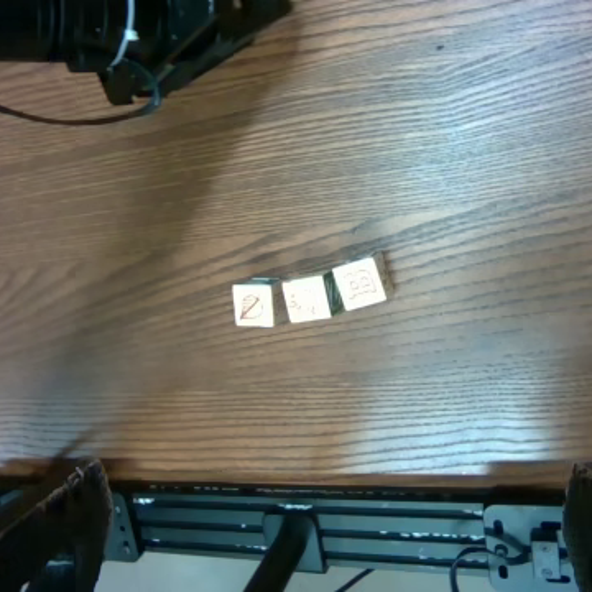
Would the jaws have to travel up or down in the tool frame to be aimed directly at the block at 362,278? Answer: You'd move down.
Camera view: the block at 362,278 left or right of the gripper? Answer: Right, as far as I can tell.
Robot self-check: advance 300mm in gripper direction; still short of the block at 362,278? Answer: No
